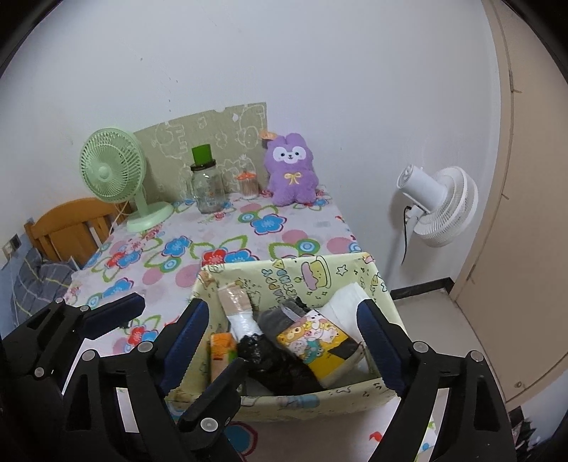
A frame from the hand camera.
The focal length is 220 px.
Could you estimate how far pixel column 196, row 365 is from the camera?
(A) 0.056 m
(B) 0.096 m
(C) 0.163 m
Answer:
C
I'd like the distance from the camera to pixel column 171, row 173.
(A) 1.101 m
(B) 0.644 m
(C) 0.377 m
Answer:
B
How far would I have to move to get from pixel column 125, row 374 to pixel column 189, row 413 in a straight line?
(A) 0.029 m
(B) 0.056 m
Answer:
A
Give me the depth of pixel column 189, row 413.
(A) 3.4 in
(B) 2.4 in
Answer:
B
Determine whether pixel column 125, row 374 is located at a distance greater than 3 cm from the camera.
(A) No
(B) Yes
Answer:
B
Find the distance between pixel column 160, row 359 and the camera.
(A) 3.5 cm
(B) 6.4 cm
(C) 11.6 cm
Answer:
B
